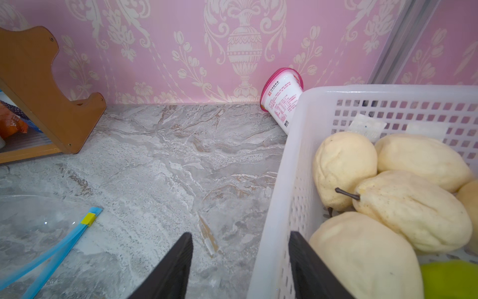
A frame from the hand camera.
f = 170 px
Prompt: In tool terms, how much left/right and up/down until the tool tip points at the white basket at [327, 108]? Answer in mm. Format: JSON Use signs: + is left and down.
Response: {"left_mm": -116, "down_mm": -30}

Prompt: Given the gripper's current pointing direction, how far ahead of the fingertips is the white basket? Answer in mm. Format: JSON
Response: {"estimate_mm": 159}

